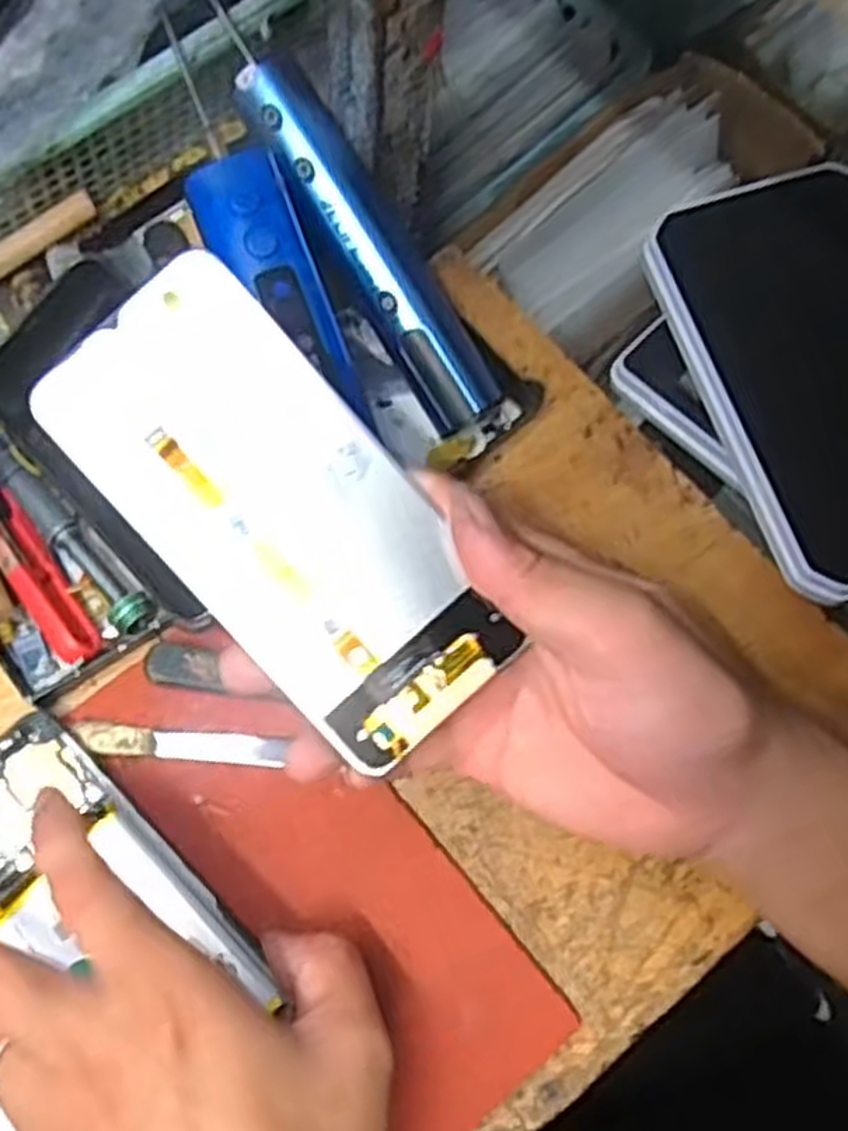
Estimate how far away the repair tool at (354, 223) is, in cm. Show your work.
Edges: (252, 57), (479, 425)
Physical size across the view ≈ 16.9 cm
Size in the image = √((479 - 252)² + (425 - 57)²) = 432 px
Focal length ≈ 1000 px
Depth = focal length × physical size / size in the image = 1000 × 16.9 / 432 = 39.1 cm
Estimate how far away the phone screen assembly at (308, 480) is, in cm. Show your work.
Edges: (109, 321), (460, 705)
Physical size across the view ≈ 15.9 cm
Size in the image = √((460 - 109)² + (705 - 321)²) = 520 px
Depth = focal length × physical size / size in the image = 1000 × 15.9 / 520 = 30.6 cm
